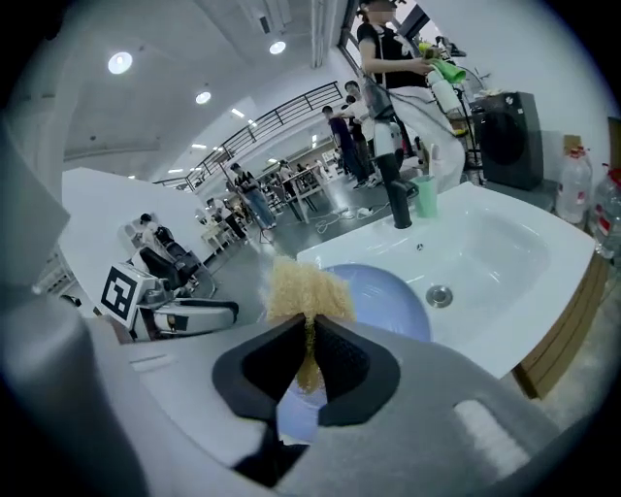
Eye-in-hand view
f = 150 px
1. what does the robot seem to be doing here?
washing a dish
2. What's the spatial distance between point (426,330) and the yellow sponge at (306,292)? In cm, please.
Best guess: 13.0 cm.
3. Could you estimate how far point (361,222) is from the camera? In cm, please.
The depth is 151.3 cm.
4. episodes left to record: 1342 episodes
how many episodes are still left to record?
there are 1342 episodes left to record.
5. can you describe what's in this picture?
a gripper with black fingers works at a white sink in a big bright indoor space, with people and equipment in the background.
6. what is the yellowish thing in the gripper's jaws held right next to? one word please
plate
7. depth from camera for the yellow sponge at (306,292)
In cm, please.
It's roughly 10.9 cm from the lens.
